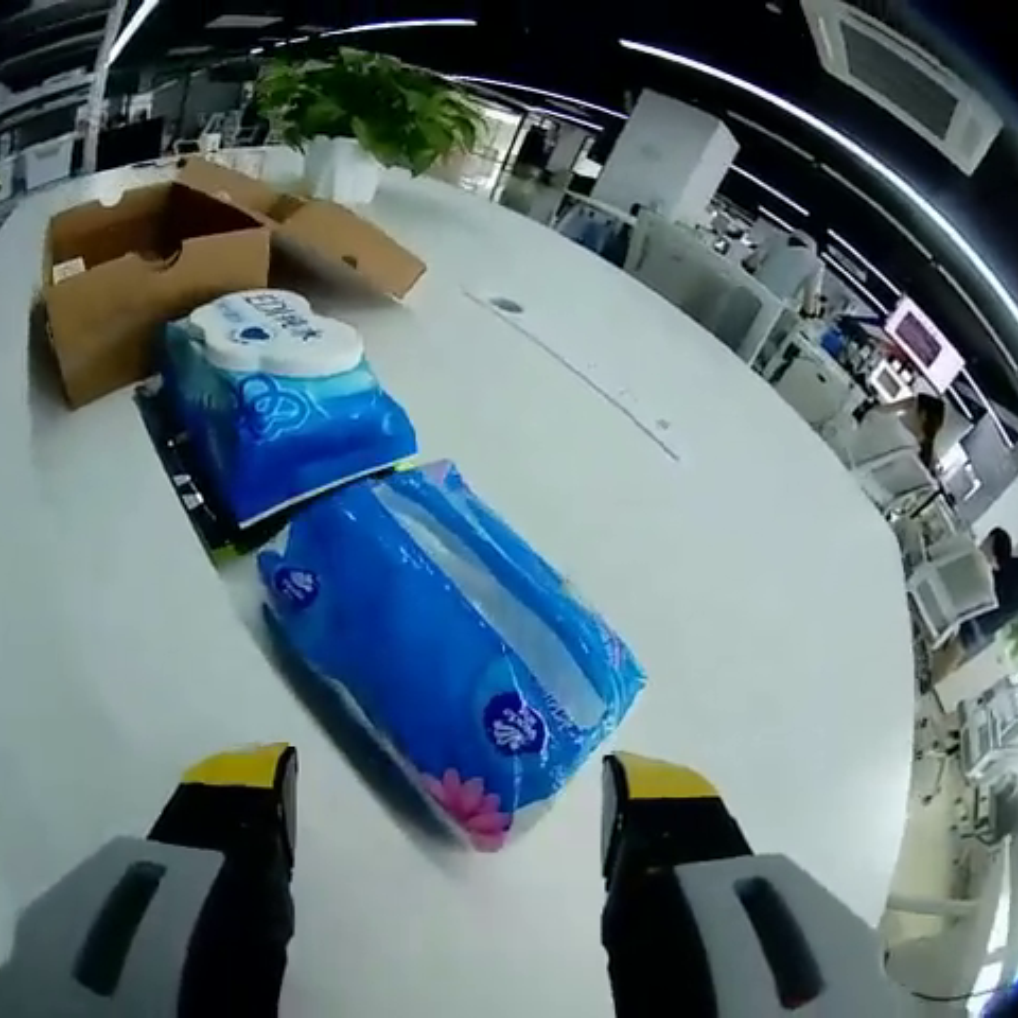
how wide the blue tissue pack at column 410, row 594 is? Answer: about 0.082 m
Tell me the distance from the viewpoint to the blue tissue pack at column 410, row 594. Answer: about 0.135 m
